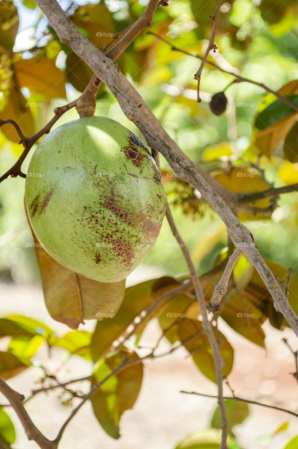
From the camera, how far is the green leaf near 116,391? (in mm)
about 467 millimeters
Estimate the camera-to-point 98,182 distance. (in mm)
about 308 millimeters
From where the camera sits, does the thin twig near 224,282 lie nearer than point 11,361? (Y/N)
Y
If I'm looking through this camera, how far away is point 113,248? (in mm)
about 318 millimeters
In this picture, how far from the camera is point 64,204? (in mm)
about 310 millimeters
